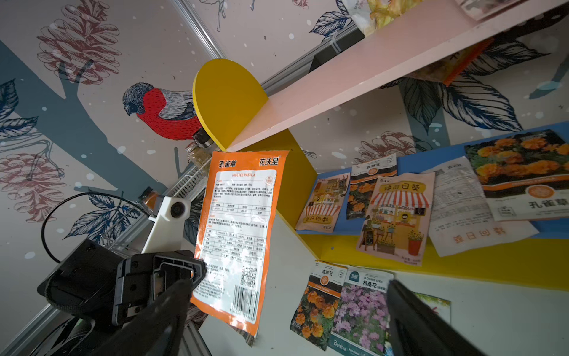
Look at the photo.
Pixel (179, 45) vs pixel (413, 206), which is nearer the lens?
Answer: pixel (413, 206)
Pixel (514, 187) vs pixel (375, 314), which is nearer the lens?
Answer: pixel (514, 187)
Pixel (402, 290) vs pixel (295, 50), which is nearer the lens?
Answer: pixel (402, 290)
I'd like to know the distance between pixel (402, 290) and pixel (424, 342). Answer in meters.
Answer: 0.019 metres
